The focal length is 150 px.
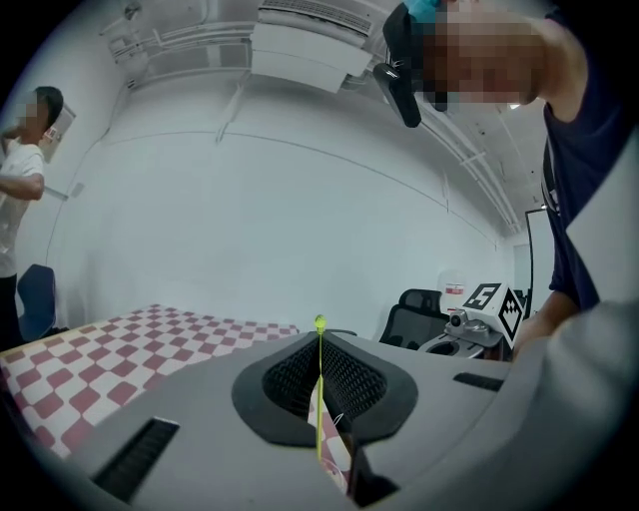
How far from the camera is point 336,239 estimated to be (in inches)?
43.25

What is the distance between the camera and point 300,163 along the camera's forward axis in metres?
1.062

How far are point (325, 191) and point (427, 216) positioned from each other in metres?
1.211

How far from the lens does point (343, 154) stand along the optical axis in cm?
118.5

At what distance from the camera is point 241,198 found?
92.4cm

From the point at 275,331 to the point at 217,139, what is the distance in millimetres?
1477

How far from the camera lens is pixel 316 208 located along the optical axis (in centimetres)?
107.0

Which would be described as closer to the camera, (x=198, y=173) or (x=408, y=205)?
(x=198, y=173)

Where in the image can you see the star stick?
(319, 399)

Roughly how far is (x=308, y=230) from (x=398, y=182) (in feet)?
3.637

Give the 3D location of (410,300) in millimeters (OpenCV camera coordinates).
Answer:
(695, 336, 1020)

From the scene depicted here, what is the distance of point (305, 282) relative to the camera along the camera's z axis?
1011mm

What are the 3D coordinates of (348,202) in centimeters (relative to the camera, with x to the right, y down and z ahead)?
(23.6, -43.9, 115.4)

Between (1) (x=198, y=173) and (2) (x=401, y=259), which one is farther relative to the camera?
(2) (x=401, y=259)

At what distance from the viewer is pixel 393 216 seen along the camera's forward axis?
4.206 ft

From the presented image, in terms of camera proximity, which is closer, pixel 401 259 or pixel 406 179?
pixel 401 259

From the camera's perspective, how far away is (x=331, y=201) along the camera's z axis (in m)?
1.111

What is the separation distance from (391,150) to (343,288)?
158.5cm
